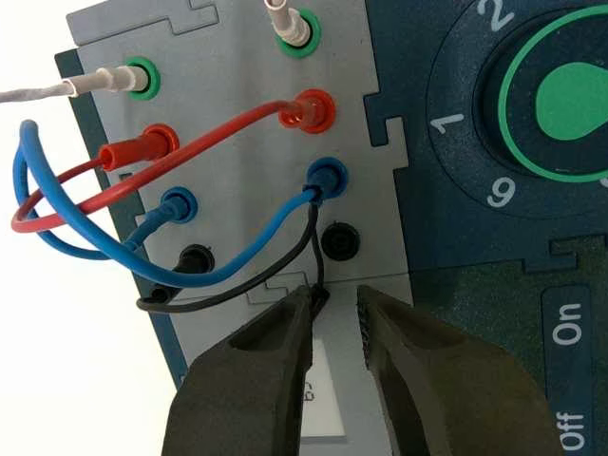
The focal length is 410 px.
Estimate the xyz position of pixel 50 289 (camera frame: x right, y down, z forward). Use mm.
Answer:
(-180, 44, 292)

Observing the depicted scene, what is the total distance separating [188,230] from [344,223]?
0.059 meters

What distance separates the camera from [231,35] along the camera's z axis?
13.0 centimetres

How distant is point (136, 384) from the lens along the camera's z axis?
0.305 meters

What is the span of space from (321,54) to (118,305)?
232mm

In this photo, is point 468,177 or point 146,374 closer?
point 468,177

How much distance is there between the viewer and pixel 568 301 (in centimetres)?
13.6

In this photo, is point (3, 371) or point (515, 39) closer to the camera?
point (515, 39)

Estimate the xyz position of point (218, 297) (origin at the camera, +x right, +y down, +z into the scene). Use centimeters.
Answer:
(-3.3, 2.7, 15.7)

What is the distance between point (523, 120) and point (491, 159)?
0.024 metres

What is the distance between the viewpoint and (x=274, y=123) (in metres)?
0.137

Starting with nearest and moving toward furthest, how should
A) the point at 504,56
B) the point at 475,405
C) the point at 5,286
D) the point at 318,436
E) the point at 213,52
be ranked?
the point at 475,405
the point at 504,56
the point at 213,52
the point at 318,436
the point at 5,286

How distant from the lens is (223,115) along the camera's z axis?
13.9 centimetres

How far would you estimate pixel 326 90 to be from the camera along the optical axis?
0.427 feet

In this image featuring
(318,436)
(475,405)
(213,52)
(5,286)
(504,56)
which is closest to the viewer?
(475,405)

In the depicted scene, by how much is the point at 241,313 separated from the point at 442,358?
98 mm

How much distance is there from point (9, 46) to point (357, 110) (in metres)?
0.228

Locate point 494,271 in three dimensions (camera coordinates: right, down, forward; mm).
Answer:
(64, 15, 138)

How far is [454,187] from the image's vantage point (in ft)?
0.432

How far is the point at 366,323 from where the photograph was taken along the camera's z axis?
0.127 m

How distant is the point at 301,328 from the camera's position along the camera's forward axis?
106 millimetres

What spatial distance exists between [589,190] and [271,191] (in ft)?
0.330

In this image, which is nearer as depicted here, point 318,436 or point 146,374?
point 318,436
